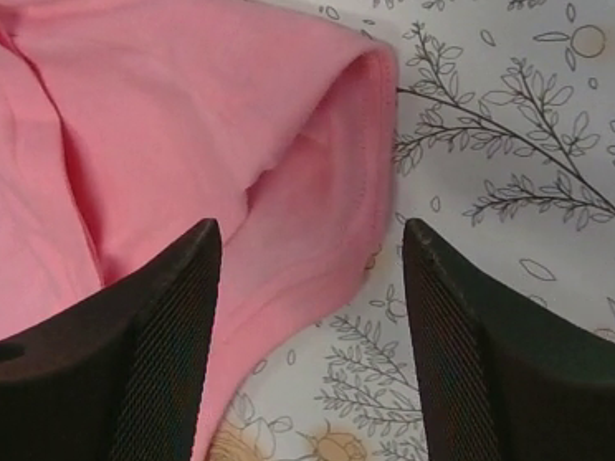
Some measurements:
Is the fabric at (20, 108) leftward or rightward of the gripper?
Confirmed: left.
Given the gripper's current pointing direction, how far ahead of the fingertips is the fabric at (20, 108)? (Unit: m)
Looks like 0.098 m.
